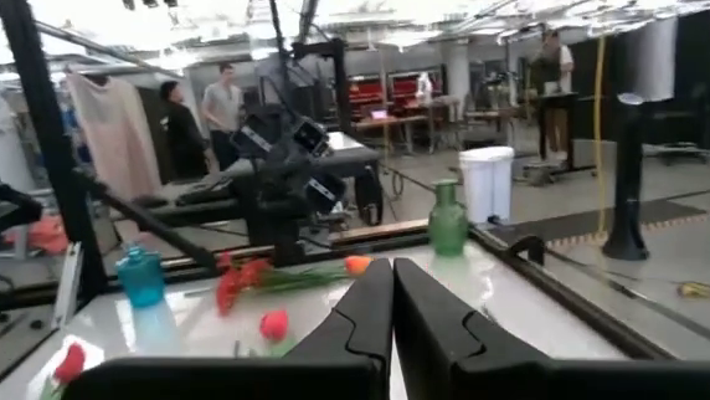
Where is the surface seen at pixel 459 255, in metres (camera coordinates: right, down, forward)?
(0.186, 0.098, 0.707)

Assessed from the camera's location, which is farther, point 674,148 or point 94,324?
point 674,148

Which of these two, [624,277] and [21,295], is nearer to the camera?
[21,295]

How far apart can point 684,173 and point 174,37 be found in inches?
214.23

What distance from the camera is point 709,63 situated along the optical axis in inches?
167.21

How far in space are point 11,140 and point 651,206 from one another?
595.9cm

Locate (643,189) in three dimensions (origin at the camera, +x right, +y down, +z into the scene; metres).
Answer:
(2.610, -0.095, 3.586)

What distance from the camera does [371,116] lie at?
16.124 ft

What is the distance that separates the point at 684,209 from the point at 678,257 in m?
0.97

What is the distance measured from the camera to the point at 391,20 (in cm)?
470.9

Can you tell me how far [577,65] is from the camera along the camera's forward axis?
463.8 centimetres

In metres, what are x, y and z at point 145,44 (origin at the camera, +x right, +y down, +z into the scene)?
(-2.273, -1.692, 4.330)

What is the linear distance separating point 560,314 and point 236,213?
902 millimetres

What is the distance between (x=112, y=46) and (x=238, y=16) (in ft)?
4.53

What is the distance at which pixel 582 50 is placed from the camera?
15.006ft

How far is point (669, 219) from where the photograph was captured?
2873mm

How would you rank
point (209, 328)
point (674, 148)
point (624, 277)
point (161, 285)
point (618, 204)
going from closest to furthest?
1. point (209, 328)
2. point (161, 285)
3. point (624, 277)
4. point (618, 204)
5. point (674, 148)

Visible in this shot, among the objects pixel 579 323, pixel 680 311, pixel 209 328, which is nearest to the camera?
pixel 579 323

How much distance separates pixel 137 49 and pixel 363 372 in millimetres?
5138

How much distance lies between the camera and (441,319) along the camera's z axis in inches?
2.71

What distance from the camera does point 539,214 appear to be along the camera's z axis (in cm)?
344.9

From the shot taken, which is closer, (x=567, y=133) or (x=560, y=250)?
(x=560, y=250)

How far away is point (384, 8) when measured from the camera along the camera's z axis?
4.66 m
